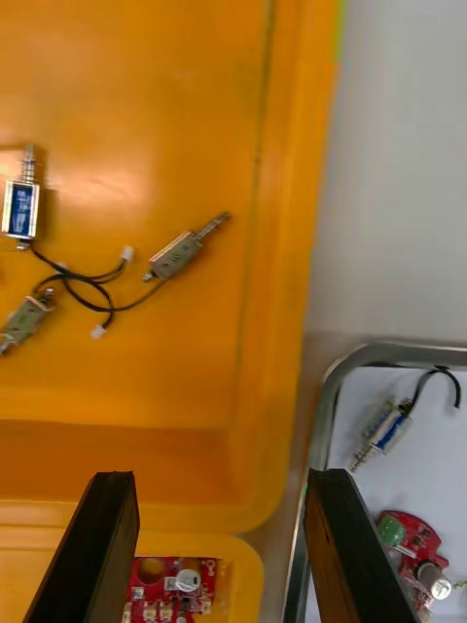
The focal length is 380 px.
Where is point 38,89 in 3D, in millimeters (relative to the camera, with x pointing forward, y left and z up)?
(210, 103, 118)

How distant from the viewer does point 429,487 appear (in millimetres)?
272

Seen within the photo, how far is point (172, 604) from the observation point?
0.265 metres

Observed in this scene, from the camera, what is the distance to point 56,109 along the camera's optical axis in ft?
0.697

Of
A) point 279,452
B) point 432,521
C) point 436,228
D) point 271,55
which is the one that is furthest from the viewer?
point 432,521

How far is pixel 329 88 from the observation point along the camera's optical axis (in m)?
0.157

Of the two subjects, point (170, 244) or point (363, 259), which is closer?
point (170, 244)

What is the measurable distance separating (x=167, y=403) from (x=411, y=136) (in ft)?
0.734

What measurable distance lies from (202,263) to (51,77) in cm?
13.3

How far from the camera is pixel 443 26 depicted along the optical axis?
0.217 m

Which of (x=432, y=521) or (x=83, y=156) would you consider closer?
(x=83, y=156)

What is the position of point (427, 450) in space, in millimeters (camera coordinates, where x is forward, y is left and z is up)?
(266, -143, -104)

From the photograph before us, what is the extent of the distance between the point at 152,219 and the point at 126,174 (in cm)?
2.9

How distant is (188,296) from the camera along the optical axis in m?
0.237

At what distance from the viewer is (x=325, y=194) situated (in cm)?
23.1

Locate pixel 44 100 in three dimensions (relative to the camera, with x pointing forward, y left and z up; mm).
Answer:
(211, 101, 112)

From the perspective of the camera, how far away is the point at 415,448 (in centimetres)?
26.5

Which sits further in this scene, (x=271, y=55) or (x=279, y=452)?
(x=271, y=55)

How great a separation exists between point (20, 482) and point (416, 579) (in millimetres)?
281

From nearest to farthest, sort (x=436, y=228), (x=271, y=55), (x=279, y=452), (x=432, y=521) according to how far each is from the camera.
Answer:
(x=279, y=452), (x=271, y=55), (x=436, y=228), (x=432, y=521)

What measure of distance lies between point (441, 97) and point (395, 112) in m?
0.029

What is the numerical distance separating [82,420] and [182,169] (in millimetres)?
171

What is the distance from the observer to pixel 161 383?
0.247 metres
